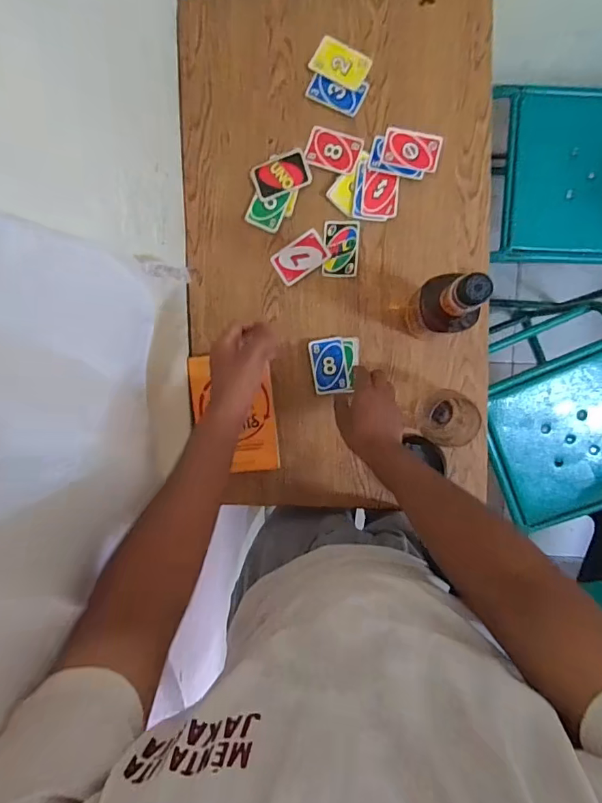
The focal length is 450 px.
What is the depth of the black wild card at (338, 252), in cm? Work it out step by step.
Edges: (342, 221), (339, 278)
Physical size: about 9.0 cm
Apparent size = sqrt((342 - 339)^2 + (278 - 221)^2) = 57 px
Distance = focal length * physical size / apparent size = 450 * 9.0 / 57 = 71.1 cm
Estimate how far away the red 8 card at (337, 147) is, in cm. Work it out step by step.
Edges: (306, 144), (358, 159)
Physical size: about 8.2 cm
Apparent size = sqrt((358 - 306)^2 + (159 - 144)^2) = 54 px
Distance = focal length * physical size / apparent size = 450 * 8.2 / 54 = 68.3 cm
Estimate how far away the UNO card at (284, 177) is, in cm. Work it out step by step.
Edges: (252, 183), (308, 166)
Physical size: about 9.2 cm
Apparent size = sqrt((308 - 252)^2 + (183 - 166)^2) = 59 px
Distance = focal length * physical size / apparent size = 450 * 9.2 / 59 = 70.2 cm
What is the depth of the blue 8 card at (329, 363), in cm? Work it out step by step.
Edges: (323, 339), (333, 394)
Physical size: about 9.0 cm
Apparent size = sqrt((333 - 323)^2 + (394 - 339)^2) = 56 px
Distance = focal length * physical size / apparent size = 450 * 9.0 / 56 = 72.3 cm
